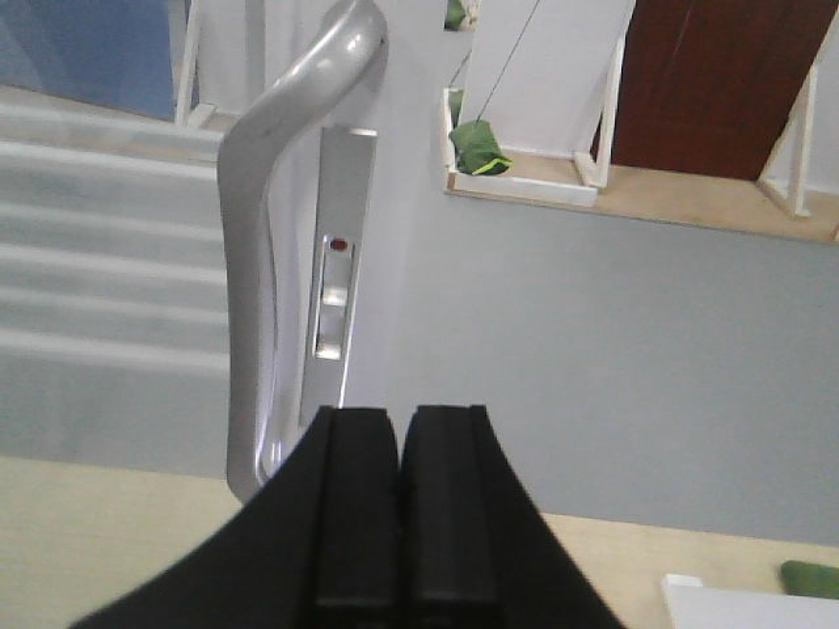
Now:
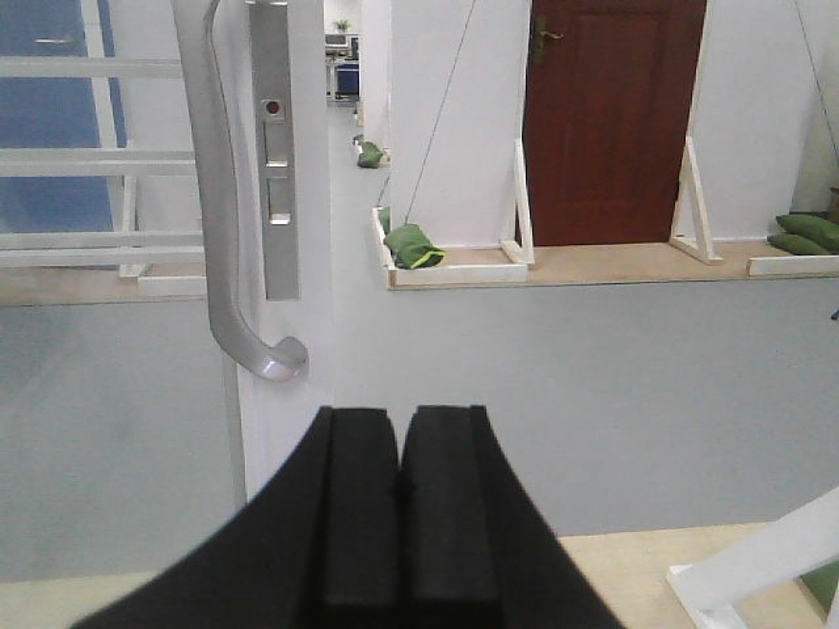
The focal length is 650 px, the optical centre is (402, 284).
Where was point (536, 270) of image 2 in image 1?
[605, 195]
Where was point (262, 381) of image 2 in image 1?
hidden
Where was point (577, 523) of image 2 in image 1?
[586, 499]
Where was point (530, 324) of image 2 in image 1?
[585, 259]
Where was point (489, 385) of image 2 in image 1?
[529, 326]
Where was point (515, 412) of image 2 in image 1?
[550, 361]
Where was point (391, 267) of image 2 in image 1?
[452, 169]
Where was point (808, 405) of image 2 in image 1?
out of view
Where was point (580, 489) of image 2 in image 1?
[598, 463]
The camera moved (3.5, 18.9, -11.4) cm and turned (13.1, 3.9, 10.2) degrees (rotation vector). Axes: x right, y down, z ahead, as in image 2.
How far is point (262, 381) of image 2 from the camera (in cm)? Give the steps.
In image 1: hidden, so can't triangulate
Depth ~ 55.3 cm
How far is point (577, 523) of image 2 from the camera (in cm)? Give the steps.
In image 1: (586, 499)
Lens distortion: small
Corrected for the turn = (586, 499) rotated by (-13.1, -3.9, -10.2) degrees = (607, 636)
Parallax in y = 636 - 523 = 113 px
Pixels from centre = 636 - 284 = 352 px
Depth = (focal length * move down - pixels from centre * move ahead) / parallax = (650 * 18.9 - 352 * (-11.4)) / 113 = (12285 - (-4012.8)) / 113 = 16297.8 / 113 = 144.2 cm
